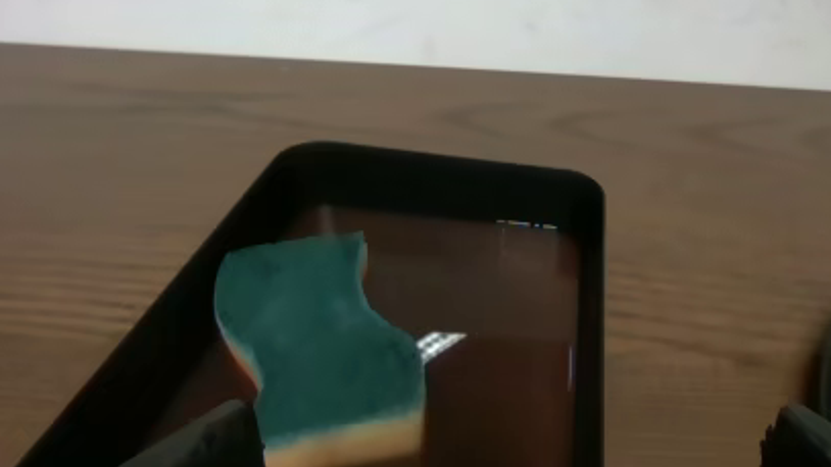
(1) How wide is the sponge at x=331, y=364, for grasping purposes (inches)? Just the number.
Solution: 2.4
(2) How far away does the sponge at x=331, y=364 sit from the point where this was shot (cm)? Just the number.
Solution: 26.6
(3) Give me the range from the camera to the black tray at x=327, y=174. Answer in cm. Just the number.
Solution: 39.3
